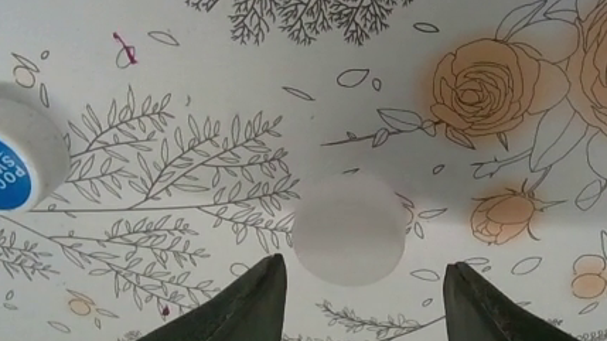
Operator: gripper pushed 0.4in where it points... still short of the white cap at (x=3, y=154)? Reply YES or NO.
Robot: YES
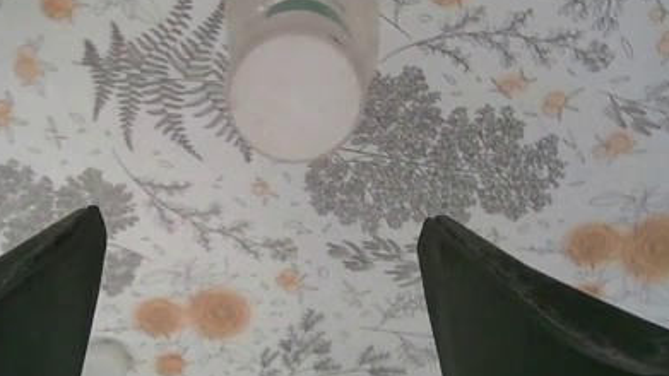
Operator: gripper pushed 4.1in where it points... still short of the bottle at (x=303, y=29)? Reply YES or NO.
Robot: NO
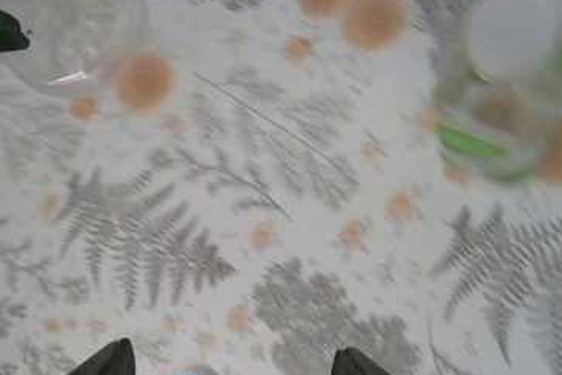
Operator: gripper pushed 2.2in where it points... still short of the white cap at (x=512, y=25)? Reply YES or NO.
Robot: YES
